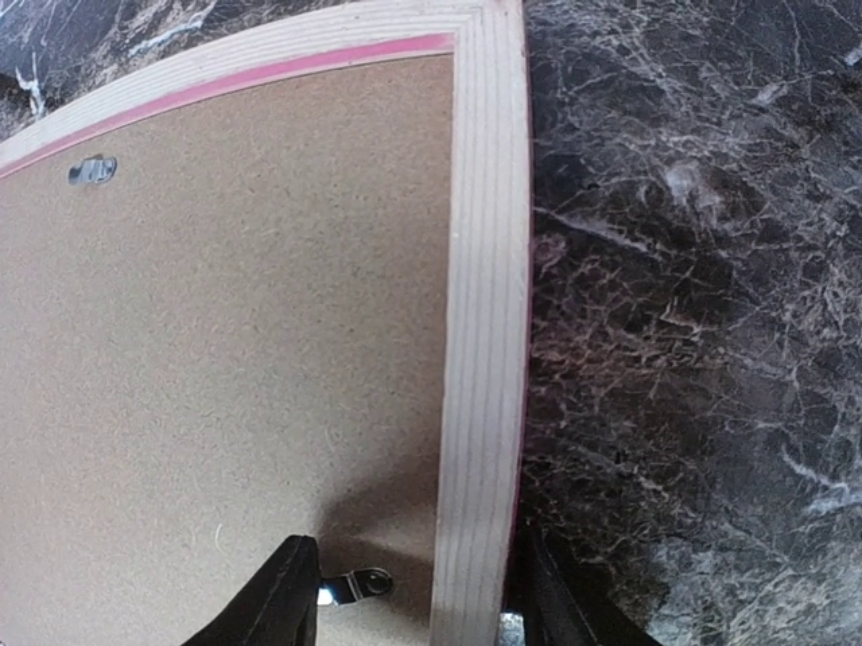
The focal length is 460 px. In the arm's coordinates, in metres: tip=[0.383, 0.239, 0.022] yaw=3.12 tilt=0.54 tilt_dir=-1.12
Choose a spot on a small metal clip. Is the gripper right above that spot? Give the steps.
Small metal clip: pixel (354, 586)
Where the gripper would land: (421, 557)
Offset right in the picture: about -0.015 m
Offset up in the picture: about -0.009 m
Picture right, in the arm's axes = (cos(yaw), sin(yaw)) = (cos(3.12), sin(3.12)) = (-1.000, 0.022)
Picture up, in the arm's axes = (-sin(yaw), cos(yaw)) = (-0.022, -1.000)
Move = offset right * picture right + offset up * picture up = -0.015 * (-1.000, 0.022) + (-0.009) * (-0.022, -1.000) = (0.015, 0.009) m
New position = tip + move = (0.383, 0.239) + (0.015, 0.009) = (0.398, 0.248) m
Distance to move = sqrt(0.015^2 + 0.009^2) = 0.017 m
Lined up (within 0.02 m)? 0.017 < 0.02, so yes
